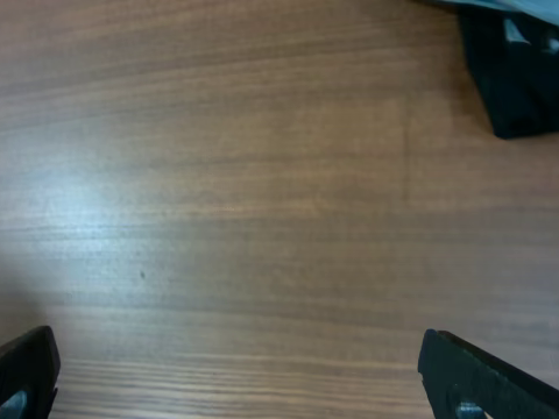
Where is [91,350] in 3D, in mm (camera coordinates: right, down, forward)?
(-174, 131, 333)

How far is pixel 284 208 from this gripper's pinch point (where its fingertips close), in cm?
24.0

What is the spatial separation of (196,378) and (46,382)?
25.7 cm

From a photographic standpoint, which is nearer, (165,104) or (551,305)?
(551,305)

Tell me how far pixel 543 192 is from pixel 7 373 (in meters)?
0.353

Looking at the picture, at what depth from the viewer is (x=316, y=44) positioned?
35.3 cm

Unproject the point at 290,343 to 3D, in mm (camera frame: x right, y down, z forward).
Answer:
(8, 111, 313)

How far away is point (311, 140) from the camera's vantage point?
0.339m

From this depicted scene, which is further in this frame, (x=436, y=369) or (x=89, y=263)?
(x=89, y=263)

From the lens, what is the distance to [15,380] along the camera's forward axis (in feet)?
0.234

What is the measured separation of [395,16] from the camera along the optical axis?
1.140 ft

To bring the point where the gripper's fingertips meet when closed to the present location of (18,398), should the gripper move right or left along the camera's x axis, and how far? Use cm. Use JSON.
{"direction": "left", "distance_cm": 4.6}

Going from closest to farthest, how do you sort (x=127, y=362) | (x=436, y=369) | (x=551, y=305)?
(x=436, y=369) < (x=551, y=305) < (x=127, y=362)

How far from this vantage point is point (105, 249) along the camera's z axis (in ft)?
1.140

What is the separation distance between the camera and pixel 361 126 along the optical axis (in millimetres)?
335

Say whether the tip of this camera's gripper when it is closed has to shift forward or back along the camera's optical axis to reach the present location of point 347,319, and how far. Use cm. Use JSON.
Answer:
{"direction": "forward", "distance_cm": 21.6}

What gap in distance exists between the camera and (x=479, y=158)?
12.52 inches

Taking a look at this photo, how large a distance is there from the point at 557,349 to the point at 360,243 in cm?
15.5

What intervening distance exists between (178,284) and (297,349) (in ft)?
0.384

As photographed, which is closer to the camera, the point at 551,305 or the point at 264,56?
the point at 551,305

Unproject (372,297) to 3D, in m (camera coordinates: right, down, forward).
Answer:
(0.073, 0.071, 0.311)

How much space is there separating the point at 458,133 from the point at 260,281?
20.5cm

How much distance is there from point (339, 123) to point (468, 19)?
13.4 centimetres

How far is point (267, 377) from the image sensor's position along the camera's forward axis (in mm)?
311

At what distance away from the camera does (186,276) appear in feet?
1.093

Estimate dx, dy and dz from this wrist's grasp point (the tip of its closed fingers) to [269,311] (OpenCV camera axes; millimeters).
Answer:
(0, 51, 225)

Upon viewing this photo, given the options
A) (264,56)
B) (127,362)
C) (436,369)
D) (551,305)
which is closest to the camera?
(436,369)
